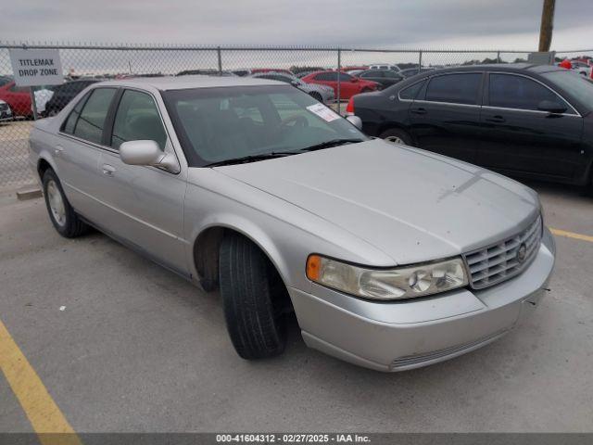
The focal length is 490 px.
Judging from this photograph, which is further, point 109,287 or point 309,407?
point 109,287

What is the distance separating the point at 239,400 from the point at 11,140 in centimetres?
1230

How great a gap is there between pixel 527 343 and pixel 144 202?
2.52 meters

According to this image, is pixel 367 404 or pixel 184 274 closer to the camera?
pixel 367 404

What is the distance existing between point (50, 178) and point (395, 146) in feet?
10.7

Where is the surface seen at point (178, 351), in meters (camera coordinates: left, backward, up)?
(0.70, -2.88, -0.76)

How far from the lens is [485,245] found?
2.26 metres

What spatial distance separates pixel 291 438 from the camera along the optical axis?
2.21m

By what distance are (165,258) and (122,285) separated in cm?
75

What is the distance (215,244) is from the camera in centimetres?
293

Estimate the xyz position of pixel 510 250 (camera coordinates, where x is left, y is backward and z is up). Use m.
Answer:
(-1.05, -2.40, -0.14)

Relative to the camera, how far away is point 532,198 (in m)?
2.94

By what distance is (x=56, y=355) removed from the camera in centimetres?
288

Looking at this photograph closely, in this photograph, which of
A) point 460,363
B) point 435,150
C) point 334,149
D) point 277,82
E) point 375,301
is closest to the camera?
point 375,301

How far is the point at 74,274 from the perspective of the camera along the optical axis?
397 centimetres

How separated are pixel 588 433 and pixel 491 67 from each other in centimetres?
480

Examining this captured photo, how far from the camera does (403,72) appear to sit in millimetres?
24750

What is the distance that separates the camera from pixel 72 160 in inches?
161

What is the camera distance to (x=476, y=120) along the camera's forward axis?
5871 mm

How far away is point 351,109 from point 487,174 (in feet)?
13.8

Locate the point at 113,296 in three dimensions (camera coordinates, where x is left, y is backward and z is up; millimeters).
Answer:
(1342, -3586, -540)

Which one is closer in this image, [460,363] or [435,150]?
[460,363]

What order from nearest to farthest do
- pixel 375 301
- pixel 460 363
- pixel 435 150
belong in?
pixel 375 301 → pixel 460 363 → pixel 435 150
